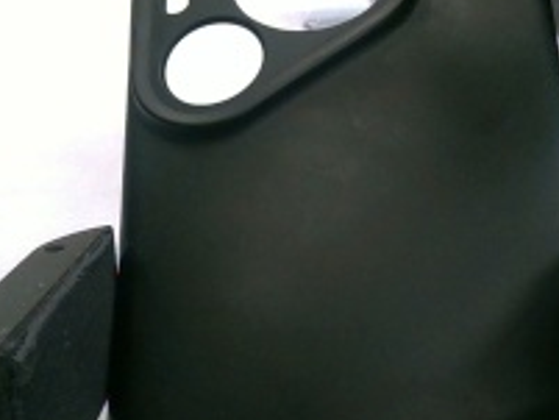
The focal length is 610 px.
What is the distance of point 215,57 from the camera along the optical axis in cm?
33.0

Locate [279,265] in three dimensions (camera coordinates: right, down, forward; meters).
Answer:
(0.000, 0.009, 0.094)

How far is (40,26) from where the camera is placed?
309 millimetres

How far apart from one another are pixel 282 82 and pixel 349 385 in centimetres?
5.1

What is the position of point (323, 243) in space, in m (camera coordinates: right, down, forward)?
(0.007, 0.005, 0.094)

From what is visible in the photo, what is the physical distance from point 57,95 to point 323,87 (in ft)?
0.657

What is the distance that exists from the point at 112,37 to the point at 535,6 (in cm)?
25.5

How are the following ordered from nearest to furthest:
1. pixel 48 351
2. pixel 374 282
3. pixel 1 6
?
pixel 48 351
pixel 374 282
pixel 1 6

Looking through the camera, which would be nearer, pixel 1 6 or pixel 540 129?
pixel 540 129

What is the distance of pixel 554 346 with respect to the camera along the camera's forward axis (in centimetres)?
8.6

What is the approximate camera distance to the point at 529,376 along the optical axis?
0.277ft

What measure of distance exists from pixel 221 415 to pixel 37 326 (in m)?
0.032

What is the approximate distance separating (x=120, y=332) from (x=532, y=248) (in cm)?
6.5

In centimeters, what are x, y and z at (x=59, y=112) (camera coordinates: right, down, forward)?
(-9.4, -4.1, 26.3)

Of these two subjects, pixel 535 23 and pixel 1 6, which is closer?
pixel 535 23

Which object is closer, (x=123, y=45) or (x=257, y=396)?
(x=257, y=396)

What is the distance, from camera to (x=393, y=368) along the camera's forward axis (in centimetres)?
8.7

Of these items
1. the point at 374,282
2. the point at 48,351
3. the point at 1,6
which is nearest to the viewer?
the point at 48,351

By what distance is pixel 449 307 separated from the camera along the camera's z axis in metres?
0.089

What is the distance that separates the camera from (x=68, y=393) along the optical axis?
0.078 m

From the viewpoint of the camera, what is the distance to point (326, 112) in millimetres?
102

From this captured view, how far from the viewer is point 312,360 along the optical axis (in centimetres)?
8.9
